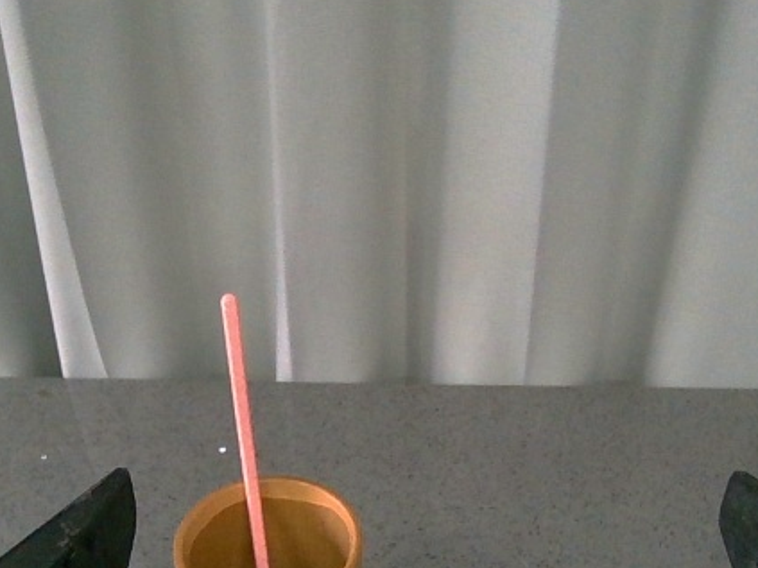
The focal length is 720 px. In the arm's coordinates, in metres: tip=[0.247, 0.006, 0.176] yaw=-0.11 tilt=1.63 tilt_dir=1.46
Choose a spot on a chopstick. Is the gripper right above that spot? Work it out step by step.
Chopstick: pixel (246, 438)
Where the gripper would land: below the picture
Offset right in the picture: about -0.062 m
Offset up in the picture: about 0.192 m
Picture right, in the arm's axes = (cos(yaw), sin(yaw)) = (cos(-0.11), sin(-0.11)) = (0.994, -0.110)
Picture up, in the arm's axes = (-sin(yaw), cos(yaw)) = (0.110, 0.994)
Move = offset right * picture right + offset up * picture up = -0.062 * (0.994, -0.110) + 0.192 * (0.110, 0.994) = (-0.041, 0.198) m
Target = tip + move = (0.247, 0.006) + (-0.041, 0.198) = (0.206, 0.204) m
Distance to move = sqrt((-0.041)^2 + 0.198^2) = 0.202 m
Lined up (within 0.02 m)? 0.202 >= 0.02, so no
